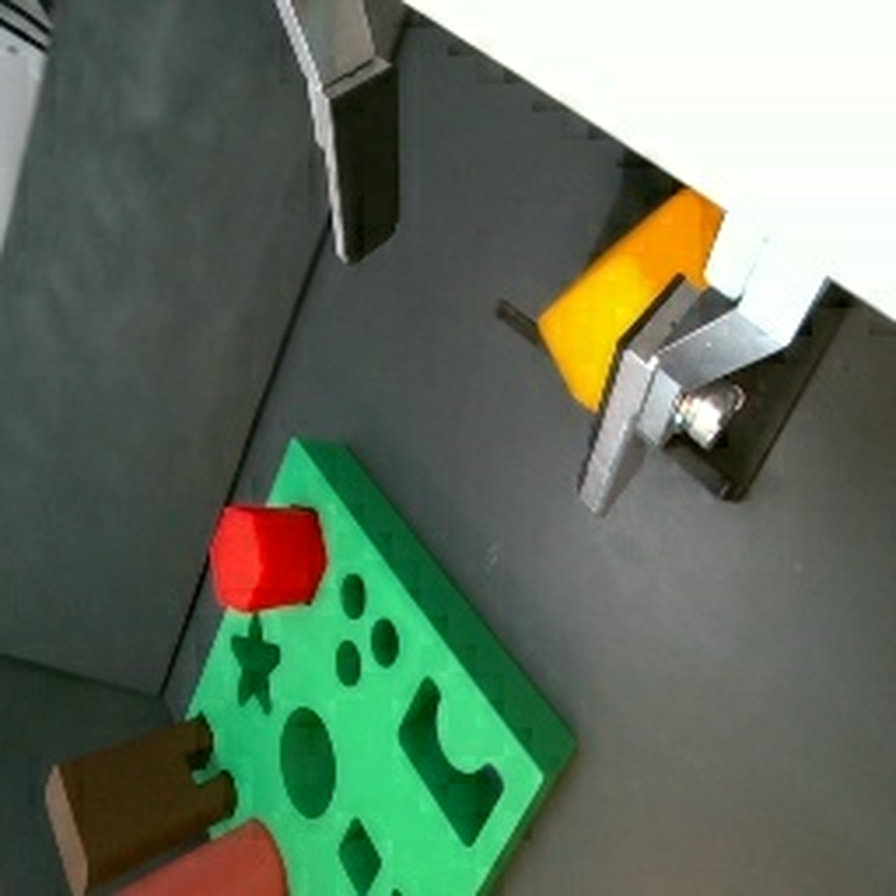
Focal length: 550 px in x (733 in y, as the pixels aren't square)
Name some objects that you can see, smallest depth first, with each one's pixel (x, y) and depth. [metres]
1. yellow block: [582, 330], 0.225 m
2. red hexagonal block: [260, 558], 0.319 m
3. green shape sorting board: [386, 740], 0.323 m
4. brown block: [117, 810], 0.343 m

